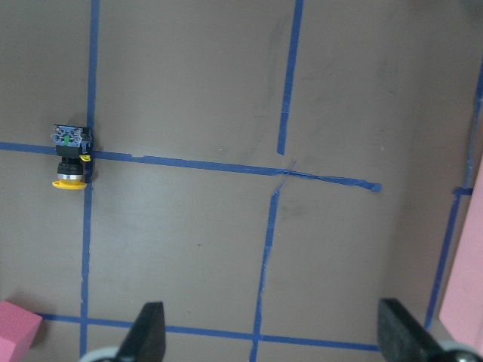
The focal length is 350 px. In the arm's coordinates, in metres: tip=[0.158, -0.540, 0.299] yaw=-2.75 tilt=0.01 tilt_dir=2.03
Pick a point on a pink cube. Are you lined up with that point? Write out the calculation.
Pink cube: pixel (19, 323)
Where the gripper would land: (254, 201)
Error right in the picture ≈ -0.311 m
Error up in the picture ≈ -0.154 m
Picture right, in the arm's axes = (cos(yaw), sin(yaw)) = (cos(-2.75), sin(-2.75)) = (-0.924, -0.382)
Picture up, in the arm's axes = (-sin(yaw), cos(yaw)) = (0.382, -0.924)
Move = error right × picture right + error up × picture up = -0.311 × (-0.924, -0.382) + (-0.154) × (0.382, -0.924) = (0.229, 0.261) m
Goal = tip + move = (0.158, -0.540) + (0.229, 0.261) = (0.387, -0.279) m
Distance to move = √(0.229² + 0.261²) = 0.347 m
Lined up (within 0.02 m)? 0.347 ≥ 0.02, so no
